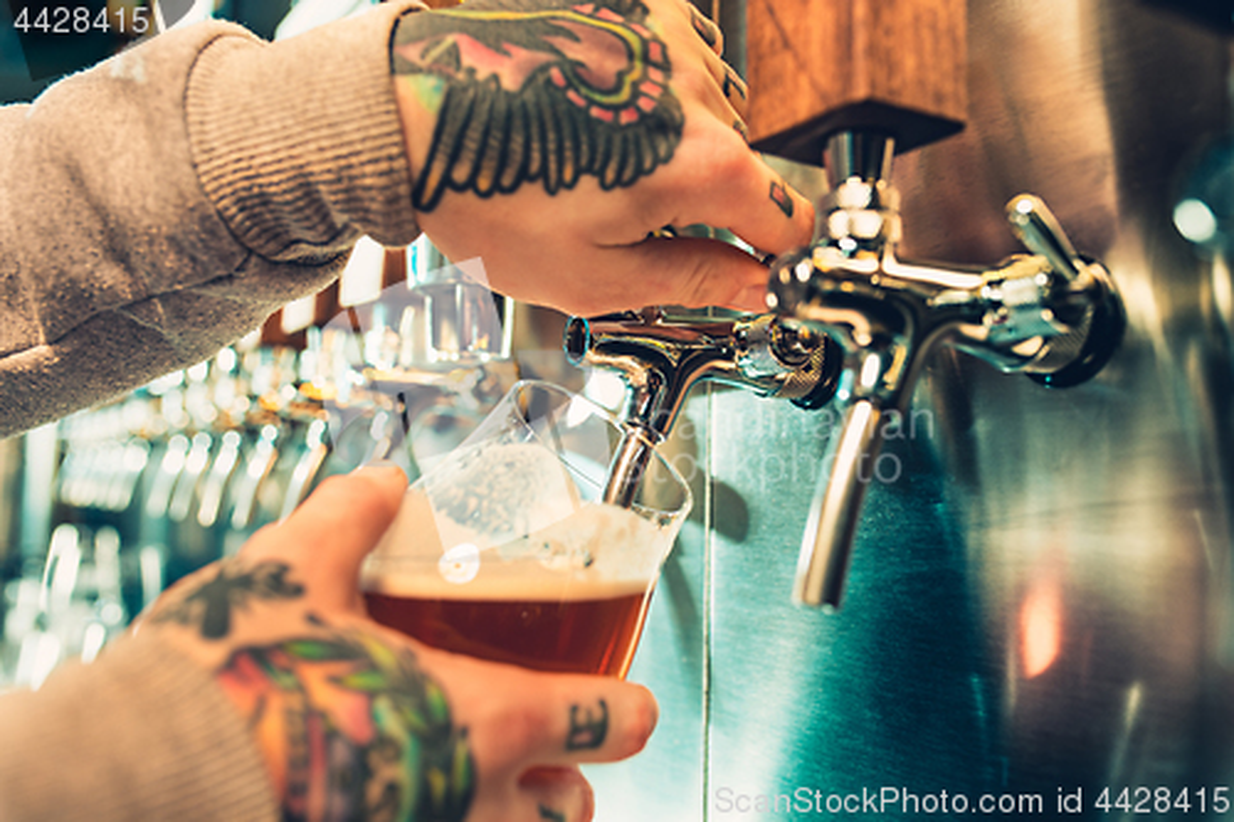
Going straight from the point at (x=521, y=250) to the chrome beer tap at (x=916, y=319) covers 12.2 cm.
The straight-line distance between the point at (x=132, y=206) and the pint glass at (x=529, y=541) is 16.0 cm.
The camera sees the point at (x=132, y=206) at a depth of 35.5 cm.
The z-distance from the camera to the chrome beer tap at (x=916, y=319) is 29.5 cm.
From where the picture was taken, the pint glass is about 31.7 cm away.
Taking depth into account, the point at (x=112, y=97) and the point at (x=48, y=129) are 2.9 cm apart.
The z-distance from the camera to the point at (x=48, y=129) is 37.3 cm.
